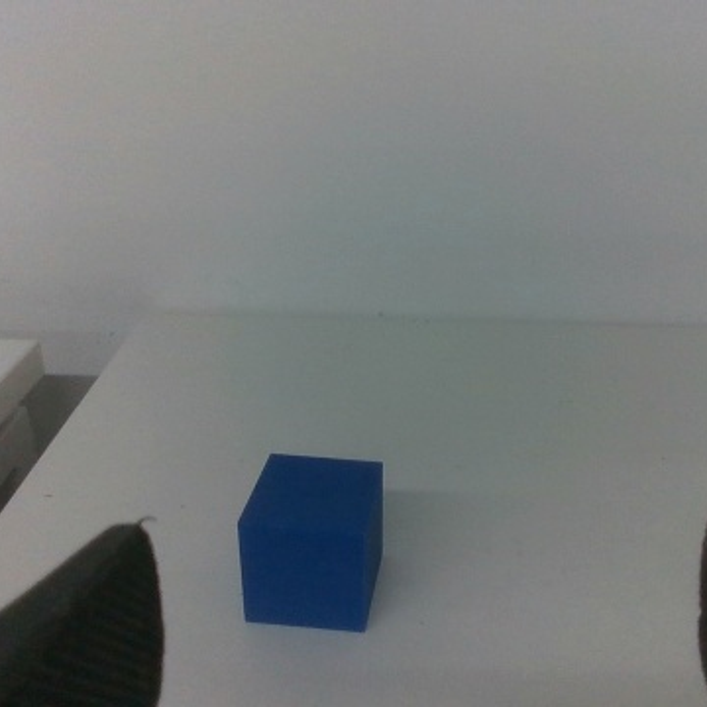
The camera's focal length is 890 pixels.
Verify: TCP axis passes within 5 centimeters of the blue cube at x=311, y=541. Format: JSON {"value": false}
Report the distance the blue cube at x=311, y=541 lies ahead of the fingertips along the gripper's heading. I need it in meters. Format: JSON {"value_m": 0.192}
